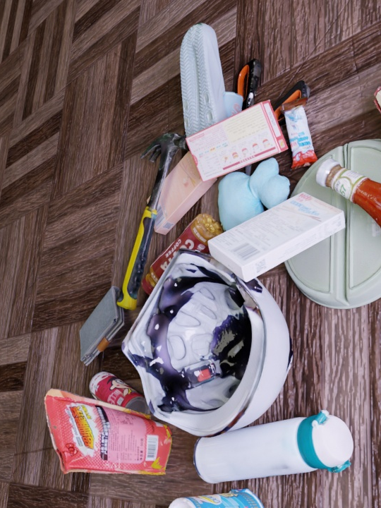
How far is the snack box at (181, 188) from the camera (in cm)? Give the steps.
Edges: (213, 178), (160, 234)
Actual span across the view ≈ 13.8 cm
Apparent span = √((213 − 160)² + (234 − 178)²) = 77 px
Focal length ≈ 650 px
Distance = focal length × actual span ÷ apparent span = 650 × 13.8 ÷ 77 = 116.5 cm
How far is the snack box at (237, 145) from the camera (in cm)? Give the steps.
Edges: (193, 157), (278, 124)
Actual span across the view ≈ 13.9 cm
Apparent span = √((278 − 193)² + (157 − 124)²) = 91 px
Distance = focal length × actual span ÷ apparent span = 650 × 13.9 ÷ 91 = 99.3 cm
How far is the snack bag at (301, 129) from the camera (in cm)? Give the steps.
Edges: (293, 101), (305, 166)
Actual span across the view ≈ 9.7 cm
Apparent span = √((305 − 293)² + (166 − 101)²) = 66 px
Distance = focal length × actual span ÷ apparent span = 650 × 9.7 ÷ 66 = 95.5 cm
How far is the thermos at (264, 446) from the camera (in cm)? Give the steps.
Edges: (194, 454), (353, 440)
Actual span across the view ≈ 20.3 cm
Apparent span = √((353 − 194)² + (454 − 440)²) = 160 px
Distance = focal length × actual span ÷ apparent span = 650 × 20.3 ÷ 160 = 82.5 cm
